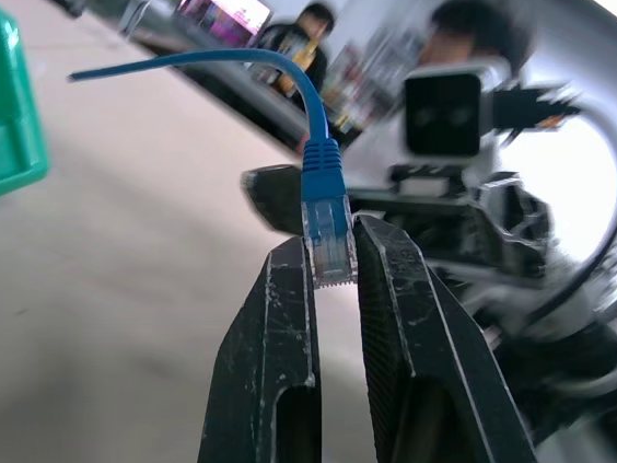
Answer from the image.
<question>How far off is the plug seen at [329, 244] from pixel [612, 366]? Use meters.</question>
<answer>0.316 m</answer>
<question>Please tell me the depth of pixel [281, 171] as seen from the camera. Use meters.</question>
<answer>0.164 m</answer>
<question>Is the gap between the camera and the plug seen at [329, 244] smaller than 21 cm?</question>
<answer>Yes</answer>
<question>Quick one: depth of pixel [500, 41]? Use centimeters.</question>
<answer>88.8 cm</answer>
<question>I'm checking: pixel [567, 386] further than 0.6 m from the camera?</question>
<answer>No</answer>
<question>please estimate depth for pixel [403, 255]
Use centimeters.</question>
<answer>7.9 cm</answer>
